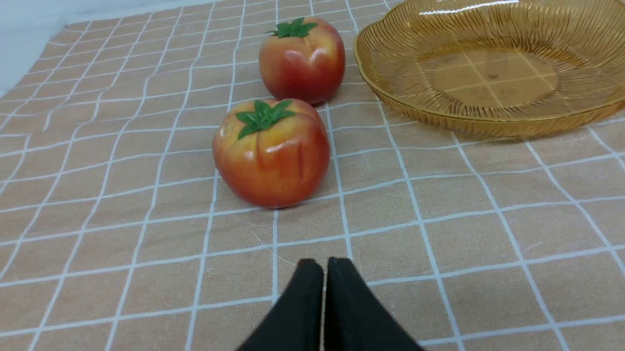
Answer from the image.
viewer distance to point [54, 270] (meters) ... 0.291
less depth (point [548, 209] vs point [143, 198]) ... point [548, 209]
distance from camera to point [180, 150] (meters) ... 0.378
viewer distance to point [112, 330] (meters) ... 0.251
more distant of point [217, 121] / point [265, 217] ... point [217, 121]
